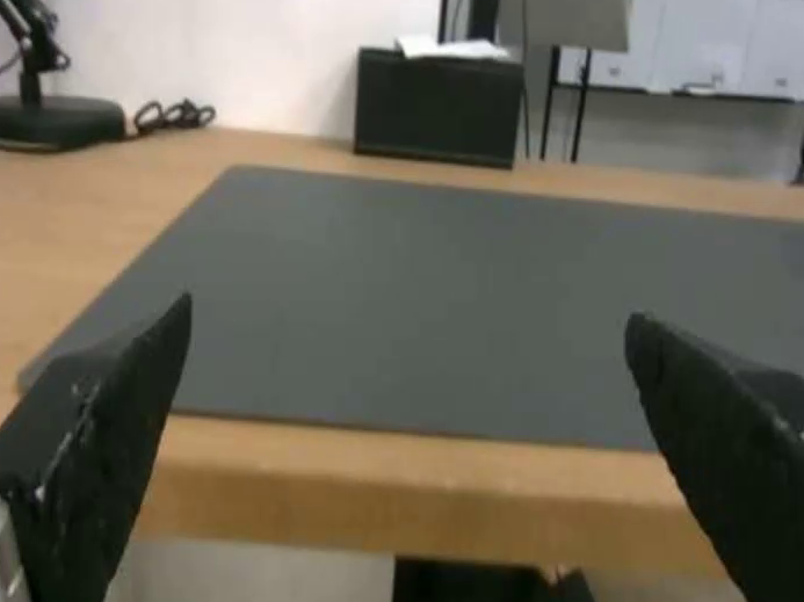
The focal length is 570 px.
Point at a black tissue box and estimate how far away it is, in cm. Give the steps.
Position in the image: (422, 109)
Opposite edges: (358, 100), (517, 115)
Size in pixels = sqrt((517 - 358)^2 + (115 - 100)^2) = 160 px
Actual size ≈ 19.0 cm
Depth = focal length * actual size / size in pixels = 570 * 19.0 / 160 = 67.7 cm
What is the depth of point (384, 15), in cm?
75.5
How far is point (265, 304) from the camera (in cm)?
27.6
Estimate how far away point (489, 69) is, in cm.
65.1
